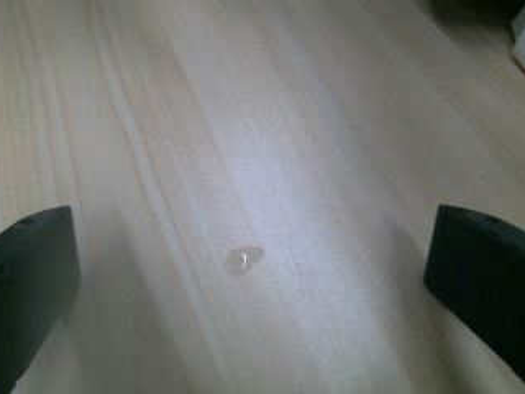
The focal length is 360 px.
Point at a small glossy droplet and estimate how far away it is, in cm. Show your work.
Pixel: (245, 256)
Opposite edges: (228, 270), (255, 246)
Size in the image = sqrt((255 - 228)**2 + (270 - 246)**2) = 36 px
Real size ~ 1.0 cm
Distance from the camera = focal length * real size / size in the image = 360 * 1.0 / 36 = 10.0 cm
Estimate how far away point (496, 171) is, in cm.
11.2
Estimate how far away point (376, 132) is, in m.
0.12
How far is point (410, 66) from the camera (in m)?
0.13
